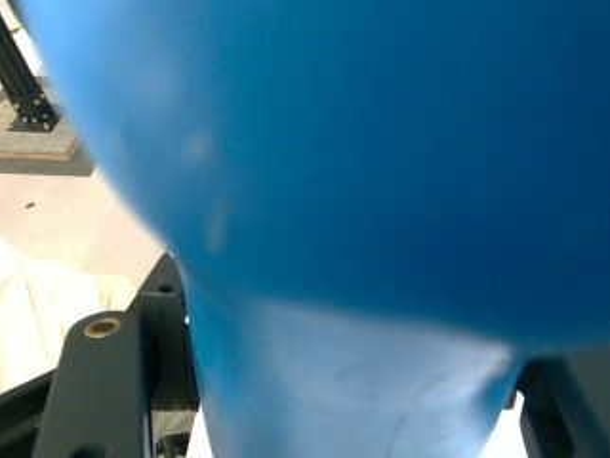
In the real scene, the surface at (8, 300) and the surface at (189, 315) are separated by 34 cm, point to point.
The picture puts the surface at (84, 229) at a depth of 107 cm.
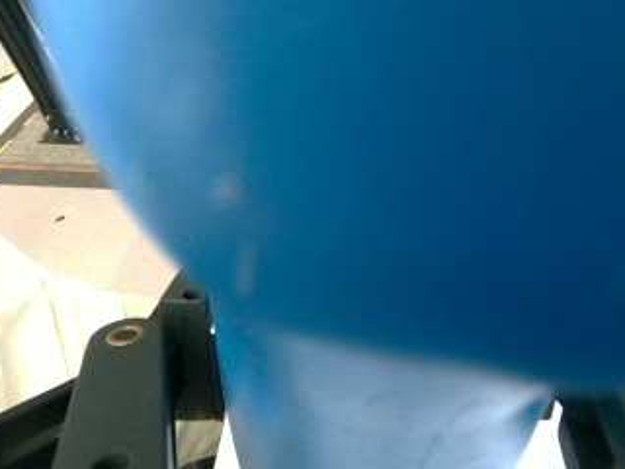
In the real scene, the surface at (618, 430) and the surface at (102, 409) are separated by 7 cm, point to point.
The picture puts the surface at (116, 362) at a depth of 7 cm.
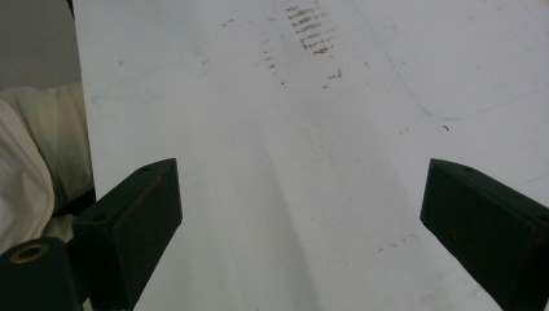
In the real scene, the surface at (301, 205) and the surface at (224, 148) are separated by 8 cm, point to point.
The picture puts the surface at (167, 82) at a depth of 28 cm.
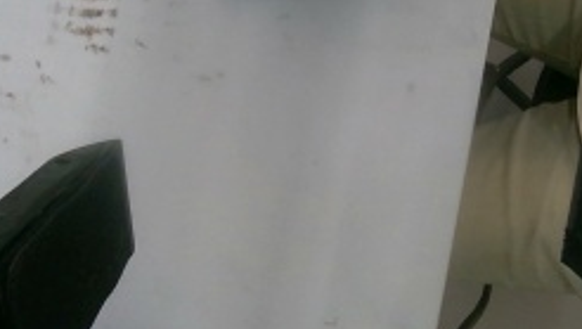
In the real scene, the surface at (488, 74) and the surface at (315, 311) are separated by 65 cm, point to point.
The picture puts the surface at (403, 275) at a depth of 31 cm.
